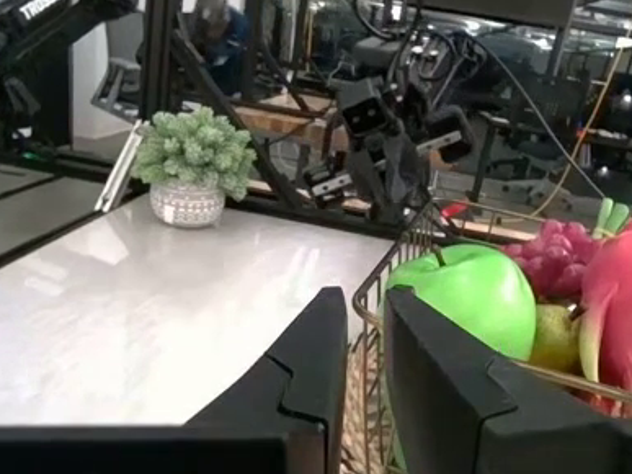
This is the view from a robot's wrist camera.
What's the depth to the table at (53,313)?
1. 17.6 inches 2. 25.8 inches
1.
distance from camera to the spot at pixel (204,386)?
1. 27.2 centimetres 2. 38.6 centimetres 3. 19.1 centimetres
2.
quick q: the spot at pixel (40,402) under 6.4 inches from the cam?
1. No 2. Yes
1.
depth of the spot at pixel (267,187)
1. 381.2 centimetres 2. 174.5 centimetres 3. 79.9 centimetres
3.
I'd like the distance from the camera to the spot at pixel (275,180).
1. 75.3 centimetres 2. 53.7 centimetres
1.
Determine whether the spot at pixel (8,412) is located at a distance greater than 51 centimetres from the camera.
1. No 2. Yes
1.
